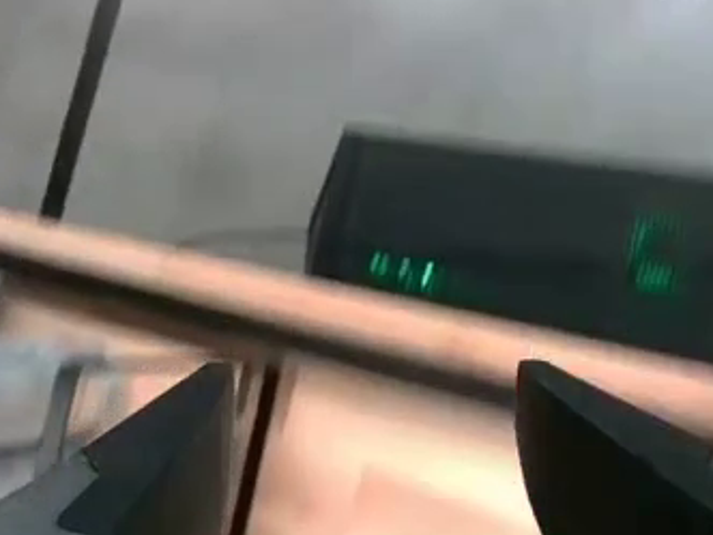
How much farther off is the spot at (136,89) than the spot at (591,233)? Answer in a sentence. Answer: Seen from the camera, the spot at (136,89) lies further off than the spot at (591,233) by about 0.855 metres.
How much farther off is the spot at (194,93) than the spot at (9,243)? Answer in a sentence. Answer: Seen from the camera, the spot at (194,93) lies further off than the spot at (9,243) by about 0.983 metres.
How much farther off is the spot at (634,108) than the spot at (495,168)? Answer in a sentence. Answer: Seen from the camera, the spot at (634,108) lies further off than the spot at (495,168) by about 0.421 metres.
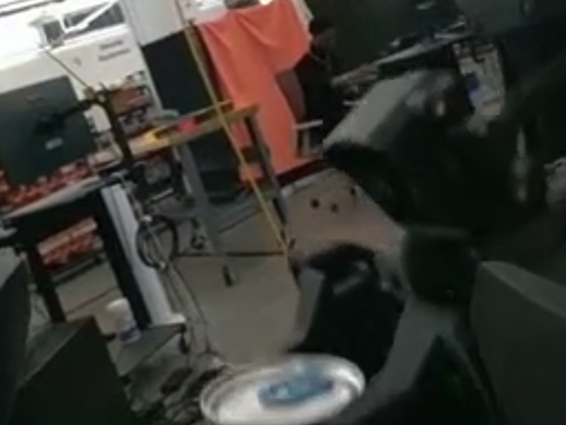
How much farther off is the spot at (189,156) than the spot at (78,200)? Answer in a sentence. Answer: Seen from the camera, the spot at (189,156) lies further off than the spot at (78,200) by about 1.139 metres.
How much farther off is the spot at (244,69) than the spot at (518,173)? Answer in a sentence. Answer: Seen from the camera, the spot at (244,69) lies further off than the spot at (518,173) by about 4.479 metres.
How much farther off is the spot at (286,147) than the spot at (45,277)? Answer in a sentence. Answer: Seen from the camera, the spot at (286,147) lies further off than the spot at (45,277) by about 1.477 metres.
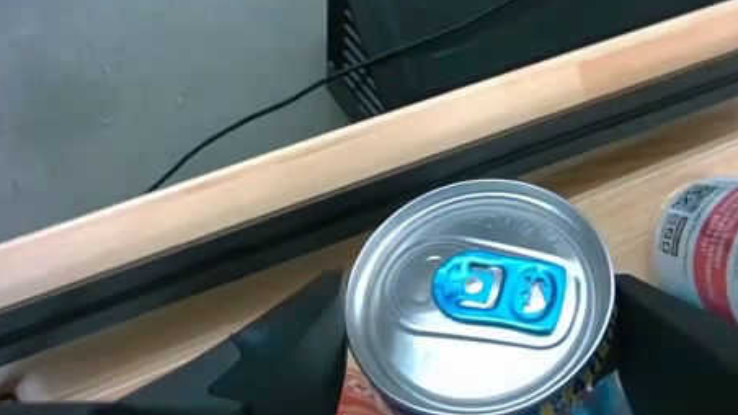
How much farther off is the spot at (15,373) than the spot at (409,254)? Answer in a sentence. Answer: Seen from the camera, the spot at (15,373) lies further off than the spot at (409,254) by about 0.131 metres.
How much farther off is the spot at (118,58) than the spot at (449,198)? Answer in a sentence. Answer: Seen from the camera, the spot at (118,58) lies further off than the spot at (449,198) by about 0.896 metres.
